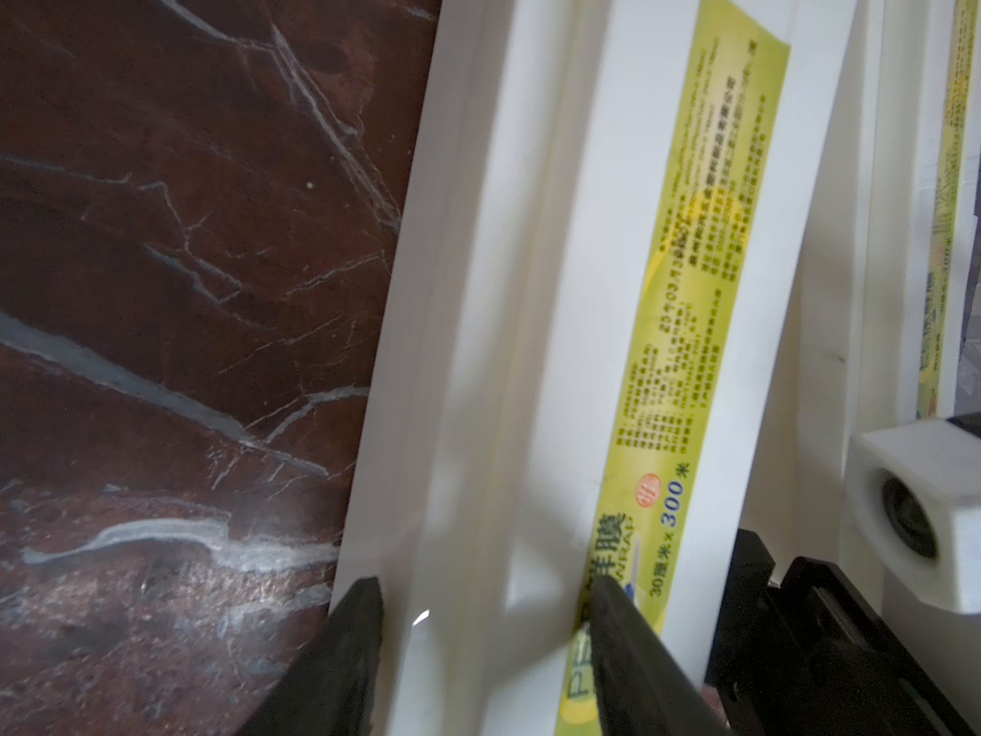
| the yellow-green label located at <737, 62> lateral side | Right. |
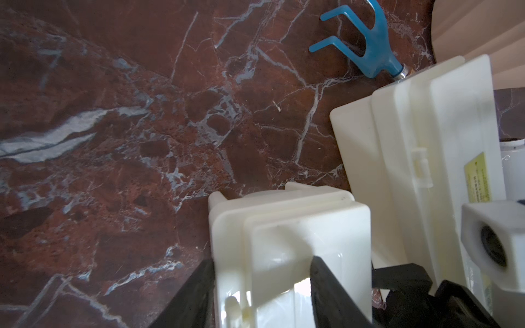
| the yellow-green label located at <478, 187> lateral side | Right. |
